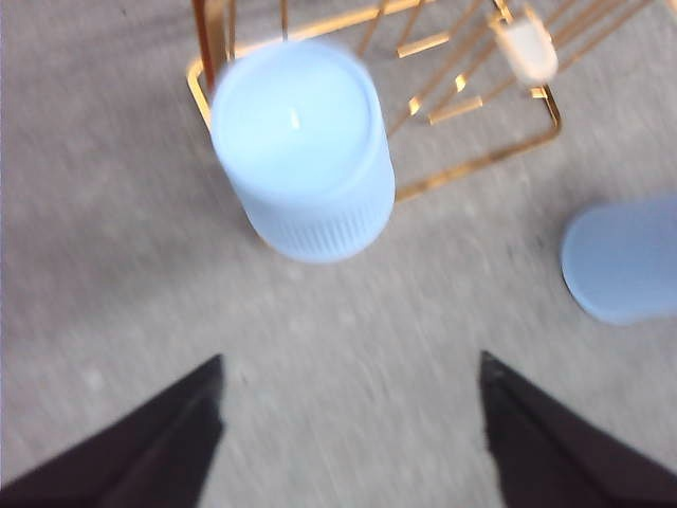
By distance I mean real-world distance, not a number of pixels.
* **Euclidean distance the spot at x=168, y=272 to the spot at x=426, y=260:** 16.3 cm.
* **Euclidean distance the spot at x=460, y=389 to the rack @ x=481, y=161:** 15.7 cm.
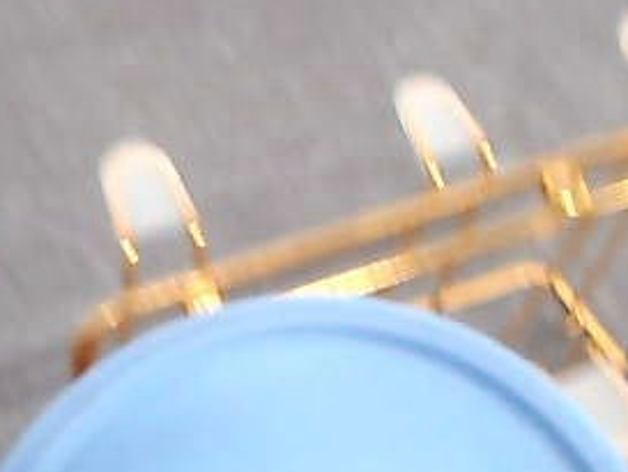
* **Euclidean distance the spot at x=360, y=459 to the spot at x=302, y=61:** 44.8 cm.
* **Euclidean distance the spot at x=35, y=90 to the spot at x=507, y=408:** 42.9 cm.
